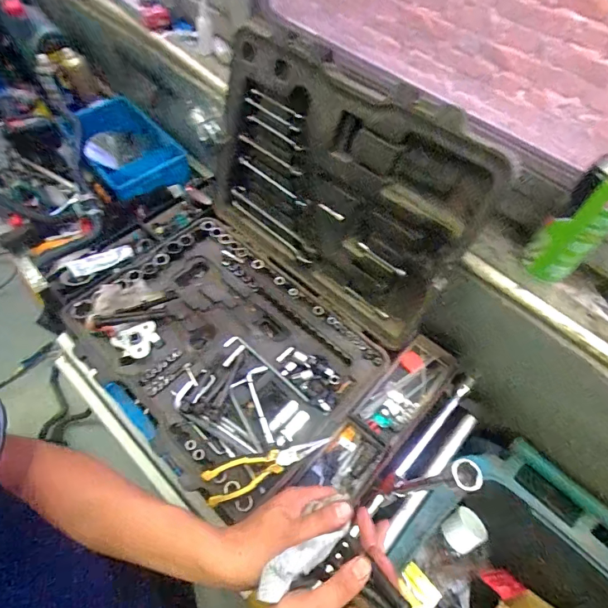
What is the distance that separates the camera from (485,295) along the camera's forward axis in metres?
0.594

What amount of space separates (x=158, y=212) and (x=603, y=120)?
1.398 metres

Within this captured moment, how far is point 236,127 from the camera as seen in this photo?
2.640 ft

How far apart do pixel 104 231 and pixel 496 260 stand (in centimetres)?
78.4

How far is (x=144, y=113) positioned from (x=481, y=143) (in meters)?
0.930

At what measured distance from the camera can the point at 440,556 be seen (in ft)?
2.717

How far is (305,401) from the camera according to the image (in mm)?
630

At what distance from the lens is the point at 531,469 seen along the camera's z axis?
2.197ft

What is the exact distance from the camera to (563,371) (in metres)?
0.631

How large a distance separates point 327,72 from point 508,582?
101.1 cm

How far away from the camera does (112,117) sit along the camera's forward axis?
3.436ft

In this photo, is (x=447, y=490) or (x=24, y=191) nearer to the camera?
(x=447, y=490)

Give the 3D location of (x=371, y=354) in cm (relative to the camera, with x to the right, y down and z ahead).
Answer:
(11.9, 8.9, 68.5)

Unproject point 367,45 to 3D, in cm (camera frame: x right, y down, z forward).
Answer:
(31.4, -128.4, 193.9)

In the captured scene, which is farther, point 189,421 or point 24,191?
point 24,191

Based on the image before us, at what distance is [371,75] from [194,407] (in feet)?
2.031

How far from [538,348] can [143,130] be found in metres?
1.044

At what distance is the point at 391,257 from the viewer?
641 millimetres

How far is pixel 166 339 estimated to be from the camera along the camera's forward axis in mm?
694

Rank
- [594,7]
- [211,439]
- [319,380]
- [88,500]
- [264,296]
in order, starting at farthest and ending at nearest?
[594,7] > [264,296] > [319,380] > [211,439] > [88,500]

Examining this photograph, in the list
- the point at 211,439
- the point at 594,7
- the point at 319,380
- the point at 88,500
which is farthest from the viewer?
the point at 594,7

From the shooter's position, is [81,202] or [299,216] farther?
[81,202]

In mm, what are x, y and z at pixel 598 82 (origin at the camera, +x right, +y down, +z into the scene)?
(998, -750, 1324)
